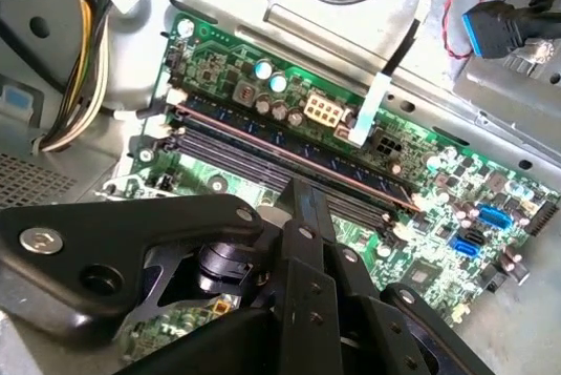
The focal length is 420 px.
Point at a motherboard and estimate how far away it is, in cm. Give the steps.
Location: (437, 220)
Edge pixels: (164, 113), (525, 267)
Size in the image = sqrt((525 - 164)^2 + (267 - 113)^2) = 392 px
Real size ≈ 23.8 cm
Depth = focal length * real size / size in the image = 420 * 23.8 / 392 = 25.5 cm
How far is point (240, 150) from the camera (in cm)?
23.1
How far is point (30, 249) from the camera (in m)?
0.07
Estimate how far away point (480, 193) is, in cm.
25.1
